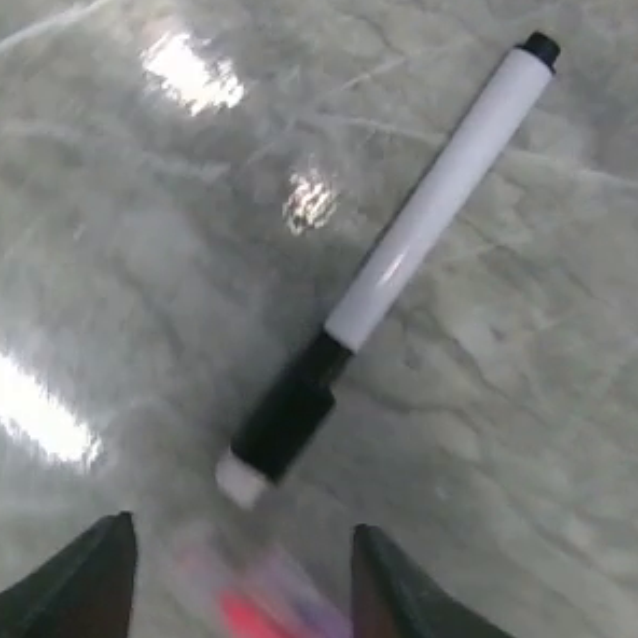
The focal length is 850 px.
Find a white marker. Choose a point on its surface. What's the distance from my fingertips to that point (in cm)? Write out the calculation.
Where the fingertips would meet: at (243, 541), depth ≈ 14.9 cm
White marker: at (296, 404), depth ≈ 18.0 cm
Forward = object depth - fingertip depth = 18.0 - 14.9 = 3.1 cm
Right of the fingertips ≈ 1.0 cm
Down from the fingertips ≈ -2.5 cm
Straight-line distance = sqrt(forward^2 + right^2 + down^2) = sqrt(3.1^2 + 1.0^2 + (-2.5)^2) = 4.1 cm
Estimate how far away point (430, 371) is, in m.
0.19
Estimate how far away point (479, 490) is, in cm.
19.8
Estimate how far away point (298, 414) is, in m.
0.18
